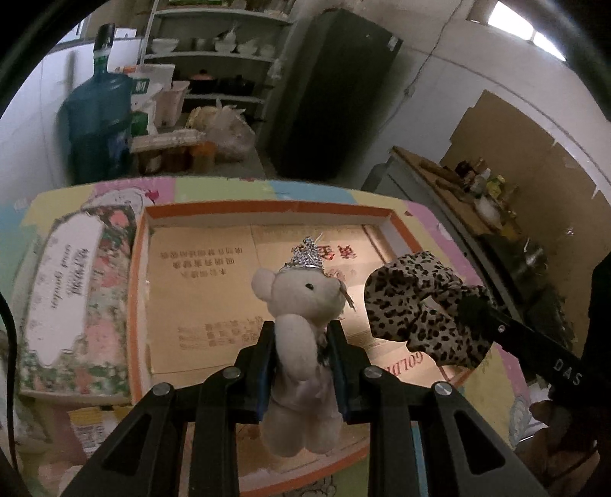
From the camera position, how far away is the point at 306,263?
13.2cm

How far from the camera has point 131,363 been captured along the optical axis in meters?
0.10

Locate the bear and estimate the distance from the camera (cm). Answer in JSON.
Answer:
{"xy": [300, 306], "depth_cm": 11.6}

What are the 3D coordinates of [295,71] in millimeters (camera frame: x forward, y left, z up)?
(1328, 56, 1491)

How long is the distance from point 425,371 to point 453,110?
63.86 inches

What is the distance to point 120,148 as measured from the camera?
0.55 meters

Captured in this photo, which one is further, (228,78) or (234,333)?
(228,78)

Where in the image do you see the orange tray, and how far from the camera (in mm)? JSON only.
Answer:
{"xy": [138, 275], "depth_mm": 143}

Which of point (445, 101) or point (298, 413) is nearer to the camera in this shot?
point (298, 413)

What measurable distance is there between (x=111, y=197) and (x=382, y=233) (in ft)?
1.15

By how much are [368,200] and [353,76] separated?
151.1cm

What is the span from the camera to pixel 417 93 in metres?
1.21

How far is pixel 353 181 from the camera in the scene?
200.8 centimetres

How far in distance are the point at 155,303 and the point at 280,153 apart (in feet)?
5.89

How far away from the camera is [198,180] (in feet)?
0.87

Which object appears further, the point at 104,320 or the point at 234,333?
the point at 234,333

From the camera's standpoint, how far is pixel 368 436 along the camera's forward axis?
13.7cm

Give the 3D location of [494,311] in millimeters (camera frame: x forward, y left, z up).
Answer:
(113, -124, -29)

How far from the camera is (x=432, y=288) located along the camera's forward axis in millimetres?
145
